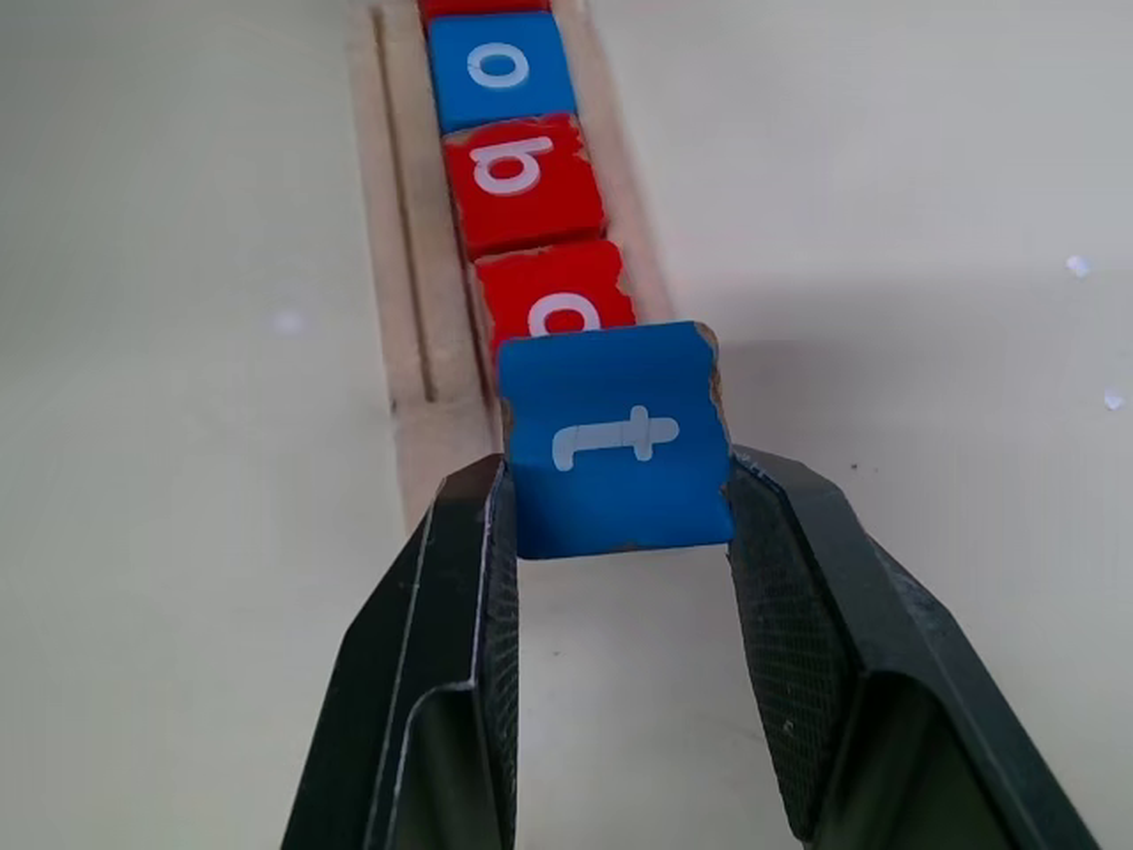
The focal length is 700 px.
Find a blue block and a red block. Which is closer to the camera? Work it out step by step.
Blue block: pixel (634, 479), depth ≈ 9.5 cm
Red block: pixel (521, 176), depth ≈ 14.9 cm
Compare the depths: 9.5 < 14.9
Answer: blue block
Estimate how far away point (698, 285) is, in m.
0.15
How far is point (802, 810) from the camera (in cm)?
6.8
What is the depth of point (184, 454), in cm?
13.8
